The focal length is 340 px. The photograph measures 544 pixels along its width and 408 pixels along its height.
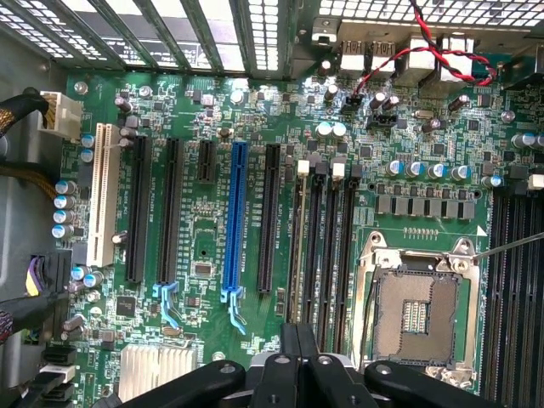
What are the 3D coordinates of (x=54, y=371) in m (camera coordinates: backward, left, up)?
(-0.206, 0.135, -0.102)

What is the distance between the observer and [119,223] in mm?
213

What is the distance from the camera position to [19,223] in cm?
19.1

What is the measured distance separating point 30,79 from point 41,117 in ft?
0.09

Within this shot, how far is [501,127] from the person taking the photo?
0.21 metres

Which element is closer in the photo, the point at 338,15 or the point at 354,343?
the point at 338,15

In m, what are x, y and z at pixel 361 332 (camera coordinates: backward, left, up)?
(-0.209, -0.057, -0.078)

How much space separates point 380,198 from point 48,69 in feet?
0.72

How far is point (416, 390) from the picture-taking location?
0.08 metres

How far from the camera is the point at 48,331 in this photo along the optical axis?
0.20 meters

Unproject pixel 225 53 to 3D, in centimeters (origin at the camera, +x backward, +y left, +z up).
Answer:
(-18.5, 2.5, 8.6)

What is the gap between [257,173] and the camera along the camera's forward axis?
0.696 feet

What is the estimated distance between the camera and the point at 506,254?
0.683 ft

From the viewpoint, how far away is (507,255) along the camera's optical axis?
0.681 ft

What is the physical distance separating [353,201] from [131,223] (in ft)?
0.45

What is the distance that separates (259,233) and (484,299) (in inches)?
5.84

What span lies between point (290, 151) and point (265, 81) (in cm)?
4.8

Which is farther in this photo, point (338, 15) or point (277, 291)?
point (277, 291)

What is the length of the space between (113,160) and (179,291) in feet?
0.30

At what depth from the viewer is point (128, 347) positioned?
0.21 m
